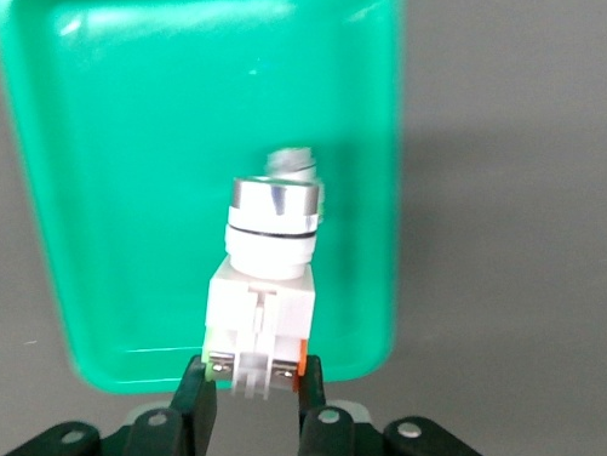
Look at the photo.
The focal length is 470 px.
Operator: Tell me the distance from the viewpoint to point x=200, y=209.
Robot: Around 37.1 centimeters.
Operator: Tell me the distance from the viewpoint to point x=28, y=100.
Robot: Around 30.6 centimeters.
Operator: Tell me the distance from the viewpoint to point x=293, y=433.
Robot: Around 45.9 centimeters.
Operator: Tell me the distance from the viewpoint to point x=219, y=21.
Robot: Around 32.5 centimeters.
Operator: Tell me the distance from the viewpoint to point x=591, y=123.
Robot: Around 37.1 centimeters.
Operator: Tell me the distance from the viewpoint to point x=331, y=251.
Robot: Around 39.2 centimeters.
